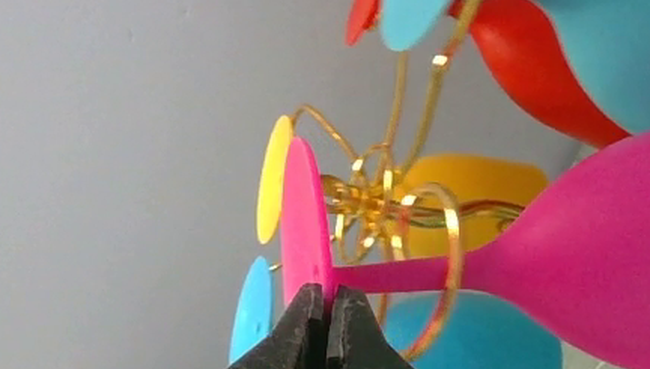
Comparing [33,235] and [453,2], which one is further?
[33,235]

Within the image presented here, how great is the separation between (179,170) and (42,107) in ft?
0.431

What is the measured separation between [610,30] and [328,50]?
391 mm

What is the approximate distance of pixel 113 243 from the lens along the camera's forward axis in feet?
2.186

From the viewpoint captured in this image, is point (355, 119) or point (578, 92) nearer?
point (578, 92)

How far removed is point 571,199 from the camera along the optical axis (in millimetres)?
171

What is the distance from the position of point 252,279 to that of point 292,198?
16.6 centimetres

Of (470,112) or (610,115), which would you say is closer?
(610,115)

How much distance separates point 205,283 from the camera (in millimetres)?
699

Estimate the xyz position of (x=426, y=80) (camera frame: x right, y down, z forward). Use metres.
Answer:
(0.098, -0.099, 0.626)

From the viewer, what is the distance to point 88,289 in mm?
686

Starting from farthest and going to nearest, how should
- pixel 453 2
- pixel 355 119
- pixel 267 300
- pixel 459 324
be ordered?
pixel 355 119
pixel 459 324
pixel 267 300
pixel 453 2

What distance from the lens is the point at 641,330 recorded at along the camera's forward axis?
0.162 meters

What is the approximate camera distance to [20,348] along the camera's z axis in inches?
27.88

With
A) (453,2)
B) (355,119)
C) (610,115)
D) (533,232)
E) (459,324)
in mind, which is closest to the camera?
(533,232)

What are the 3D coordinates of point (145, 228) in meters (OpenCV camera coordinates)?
(-0.179, 0.044, 0.663)

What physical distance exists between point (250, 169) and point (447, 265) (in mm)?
489

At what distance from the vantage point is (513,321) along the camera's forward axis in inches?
13.85

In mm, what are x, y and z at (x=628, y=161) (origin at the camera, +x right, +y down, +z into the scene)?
(81, -6, 171)

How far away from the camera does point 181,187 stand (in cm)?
64.7

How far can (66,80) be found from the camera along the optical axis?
1.942 feet

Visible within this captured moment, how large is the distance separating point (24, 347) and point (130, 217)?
0.199 meters

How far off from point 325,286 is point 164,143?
1.694ft
